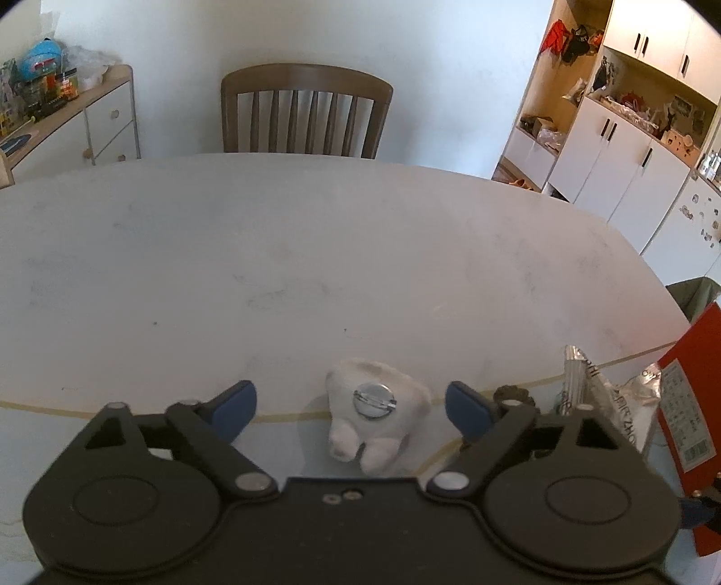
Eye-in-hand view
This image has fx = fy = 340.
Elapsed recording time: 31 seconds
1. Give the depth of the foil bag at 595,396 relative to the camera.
~5.7 inches
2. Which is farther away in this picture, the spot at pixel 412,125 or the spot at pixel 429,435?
The spot at pixel 412,125
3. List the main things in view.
In view are a black gripper, a pale table, a small white tooth-shaped item, a brown lump, a silvery wrapper, a red box, a wooden chair and white cabinets.
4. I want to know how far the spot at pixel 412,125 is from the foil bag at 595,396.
~42.1 inches
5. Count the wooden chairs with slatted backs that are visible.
There is one wooden chair with a slatted back.
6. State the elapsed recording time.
The elapsed recording time is 31 seconds.
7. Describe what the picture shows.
A black gripper with blue-tipped fingers is over a pale table with a small white tooth-shaped item between the fingers, while a chair and white cabinets stand in the background.
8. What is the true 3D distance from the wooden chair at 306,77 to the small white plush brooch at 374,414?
~34.4 inches
